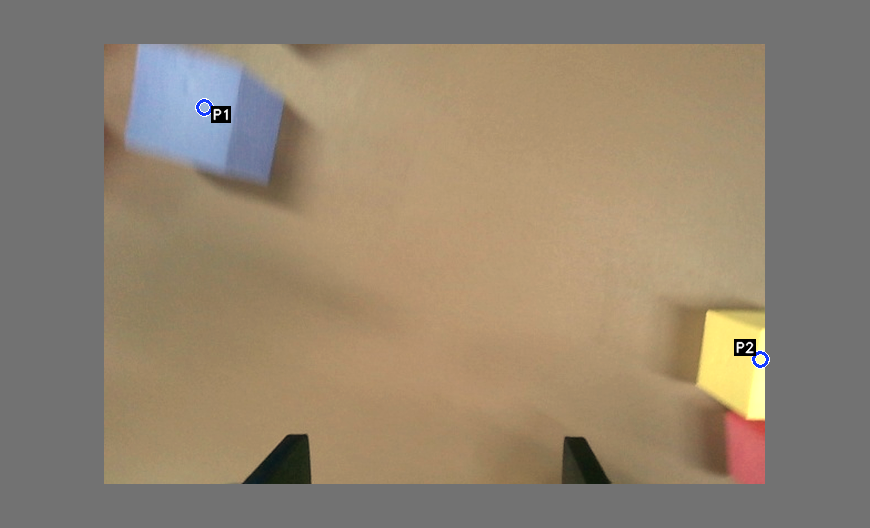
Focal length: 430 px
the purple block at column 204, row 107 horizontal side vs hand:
left
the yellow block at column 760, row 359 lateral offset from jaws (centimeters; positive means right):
+19.9
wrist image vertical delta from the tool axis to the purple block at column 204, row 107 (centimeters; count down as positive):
-16.4
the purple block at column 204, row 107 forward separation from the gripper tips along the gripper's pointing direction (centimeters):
9.7
